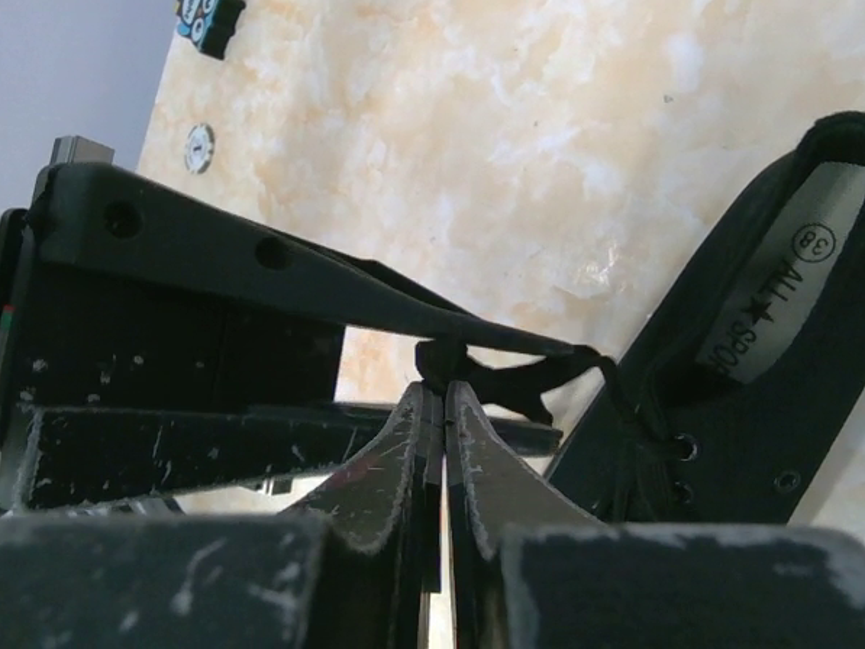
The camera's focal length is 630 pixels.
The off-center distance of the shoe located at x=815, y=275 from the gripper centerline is one hundred five millimetres to the right.
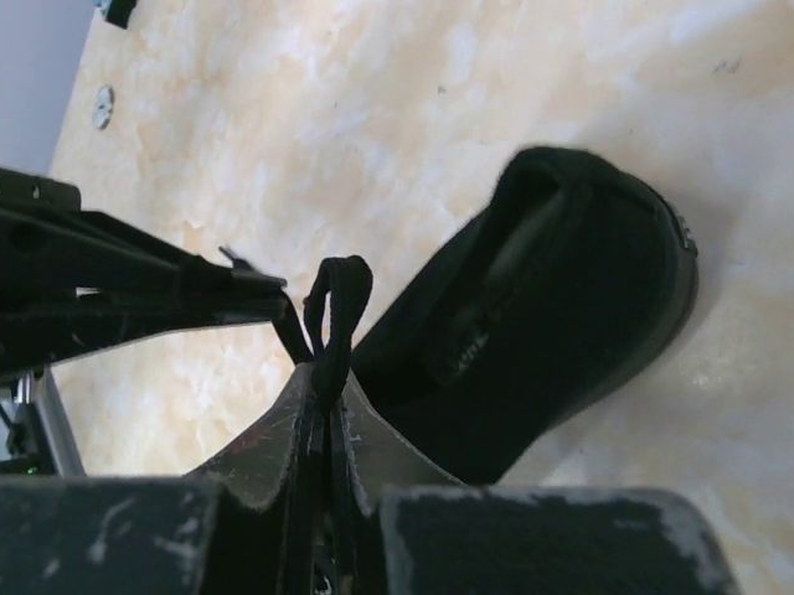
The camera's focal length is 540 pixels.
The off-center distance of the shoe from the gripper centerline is fifty-five millimetres to the right.
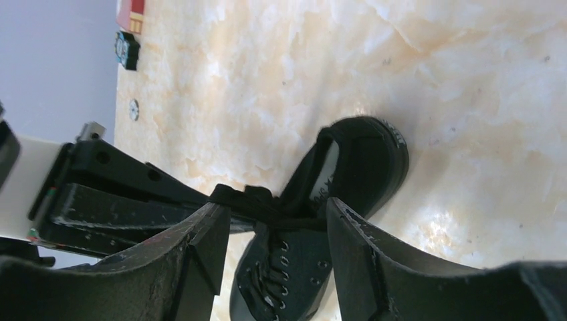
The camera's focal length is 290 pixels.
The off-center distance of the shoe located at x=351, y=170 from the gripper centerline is forty-six millimetres to the right.
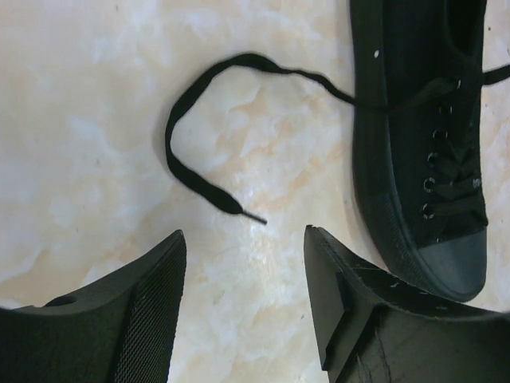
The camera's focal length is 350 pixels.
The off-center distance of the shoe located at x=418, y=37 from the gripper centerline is one hundred two millimetres to the right.
